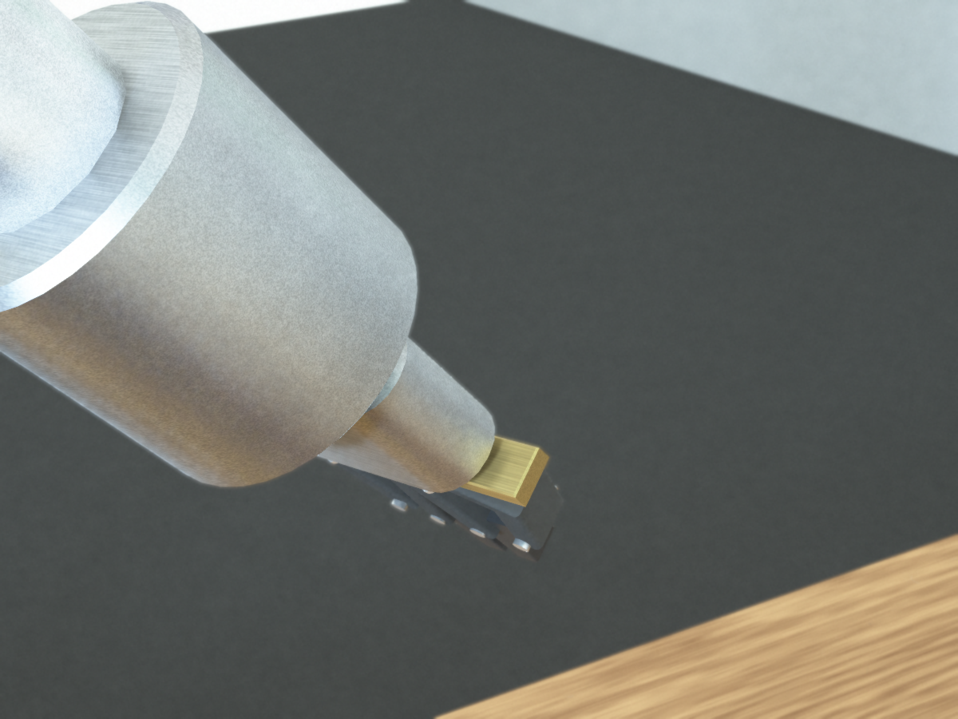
the spot at 59,399 or the spot at 425,271 farther away: spot at 425,271
the spot at 91,503 range from camera (feet): 7.9
measured depth of the spot at 65,327 (feet): 0.9
farther of the spot at 283,597 and the spot at 393,177: spot at 393,177
